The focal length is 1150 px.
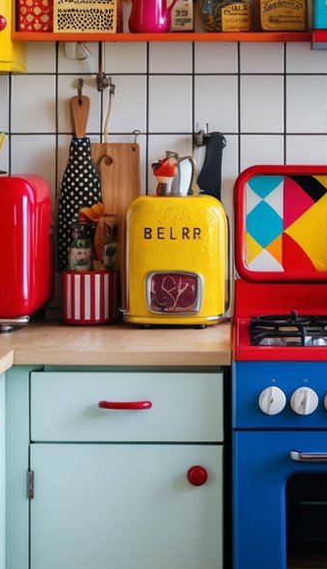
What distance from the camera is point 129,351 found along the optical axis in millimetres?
2433

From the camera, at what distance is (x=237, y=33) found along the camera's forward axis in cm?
277

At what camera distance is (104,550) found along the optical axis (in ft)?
8.15

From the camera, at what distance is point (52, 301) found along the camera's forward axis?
119 inches

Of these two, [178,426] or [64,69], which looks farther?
[64,69]

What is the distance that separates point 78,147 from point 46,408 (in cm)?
76

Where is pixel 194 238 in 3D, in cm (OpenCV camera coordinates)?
(7, -11, 267)

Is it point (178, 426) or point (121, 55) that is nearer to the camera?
point (178, 426)

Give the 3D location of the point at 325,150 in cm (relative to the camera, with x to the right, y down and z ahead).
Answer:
(42, -35, 294)

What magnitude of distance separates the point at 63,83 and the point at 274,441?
1.13 m

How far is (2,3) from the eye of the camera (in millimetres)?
2731

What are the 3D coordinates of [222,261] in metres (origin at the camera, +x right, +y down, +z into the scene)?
(0.14, -0.05, 2.73)

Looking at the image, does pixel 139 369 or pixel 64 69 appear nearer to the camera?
pixel 139 369

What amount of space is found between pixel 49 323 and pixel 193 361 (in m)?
0.58

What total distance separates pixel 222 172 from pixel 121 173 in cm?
26

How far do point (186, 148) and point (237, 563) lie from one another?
1.06 meters

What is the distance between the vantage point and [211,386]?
2.45m

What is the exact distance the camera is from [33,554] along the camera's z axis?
250cm

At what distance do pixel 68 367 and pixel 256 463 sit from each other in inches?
17.5

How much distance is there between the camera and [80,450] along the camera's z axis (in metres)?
2.48

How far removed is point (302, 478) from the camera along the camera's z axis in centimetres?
245
